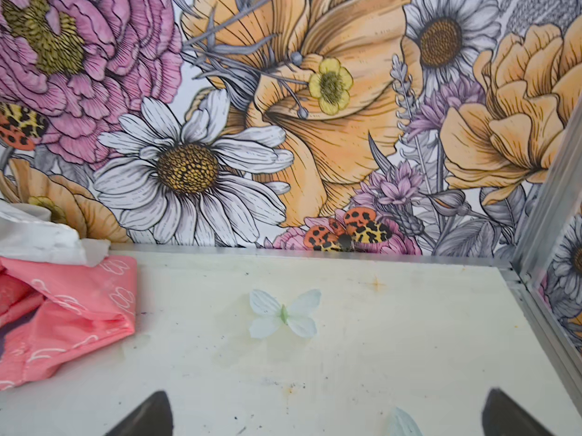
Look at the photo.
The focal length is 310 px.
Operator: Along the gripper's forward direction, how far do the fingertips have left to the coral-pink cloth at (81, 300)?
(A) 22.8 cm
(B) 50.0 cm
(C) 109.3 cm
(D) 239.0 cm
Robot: A
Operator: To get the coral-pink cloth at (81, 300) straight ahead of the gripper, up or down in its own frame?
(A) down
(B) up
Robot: A
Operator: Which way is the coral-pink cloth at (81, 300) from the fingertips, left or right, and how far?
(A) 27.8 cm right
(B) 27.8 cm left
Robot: B
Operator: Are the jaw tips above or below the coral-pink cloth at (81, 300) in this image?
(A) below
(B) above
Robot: A
